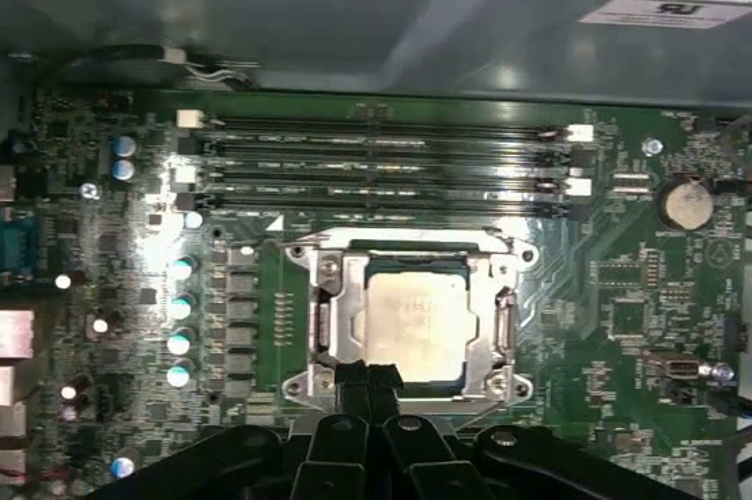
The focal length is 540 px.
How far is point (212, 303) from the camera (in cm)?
21.6
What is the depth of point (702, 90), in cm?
18.8
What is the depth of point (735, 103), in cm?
21.5
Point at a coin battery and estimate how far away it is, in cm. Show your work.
Location: (683, 204)
Endpoints: (658, 205), (713, 205)
Size in the image = 713 - 658 = 55 px
Physical size ≈ 2.3 cm
Depth = focal length · physical size / size in the image = 540 · 2.3 / 55 = 22.6 cm
